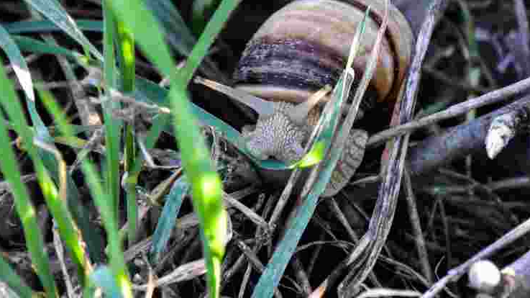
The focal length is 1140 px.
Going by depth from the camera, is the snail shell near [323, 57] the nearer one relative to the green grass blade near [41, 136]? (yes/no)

no

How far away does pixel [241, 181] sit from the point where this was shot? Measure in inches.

9.0

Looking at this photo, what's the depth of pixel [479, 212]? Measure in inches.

9.8

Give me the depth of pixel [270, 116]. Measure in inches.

9.5

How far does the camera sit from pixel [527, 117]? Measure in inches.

8.6

